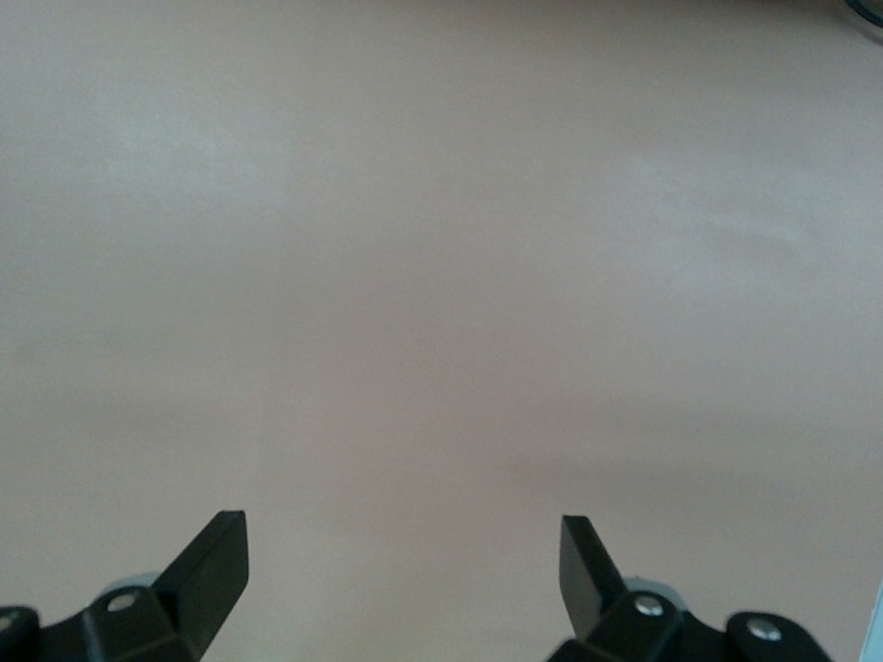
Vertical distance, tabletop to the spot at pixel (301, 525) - 0.0 cm
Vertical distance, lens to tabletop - 57.7 cm
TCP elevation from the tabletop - 42.4 cm
